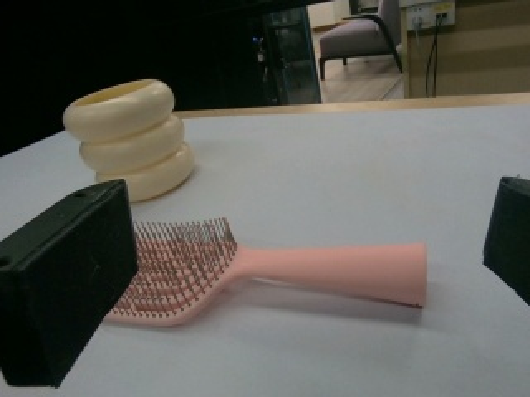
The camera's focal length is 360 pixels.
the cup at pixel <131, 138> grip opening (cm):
9.7
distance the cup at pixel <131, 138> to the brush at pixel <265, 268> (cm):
20.1
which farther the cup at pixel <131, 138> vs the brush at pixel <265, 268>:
cup
